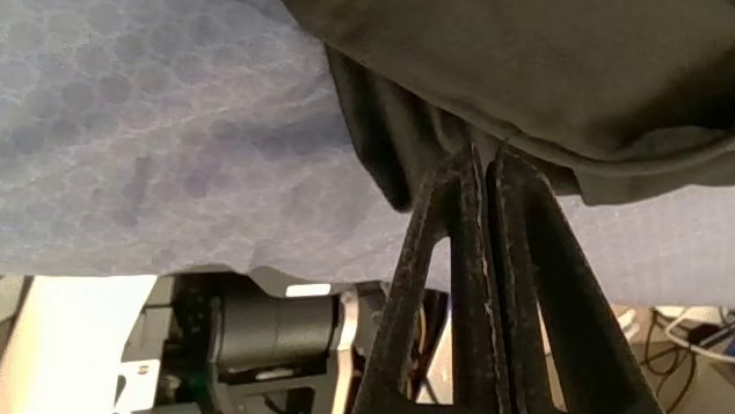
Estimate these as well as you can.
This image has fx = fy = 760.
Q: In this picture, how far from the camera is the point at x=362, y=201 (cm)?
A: 21.7
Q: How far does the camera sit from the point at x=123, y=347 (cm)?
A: 66.2
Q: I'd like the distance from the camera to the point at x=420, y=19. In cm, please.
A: 16.1
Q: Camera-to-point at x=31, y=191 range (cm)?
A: 18.6
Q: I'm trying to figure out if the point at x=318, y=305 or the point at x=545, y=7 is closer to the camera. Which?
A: point at x=545, y=7
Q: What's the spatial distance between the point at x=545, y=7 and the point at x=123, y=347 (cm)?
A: 57.5
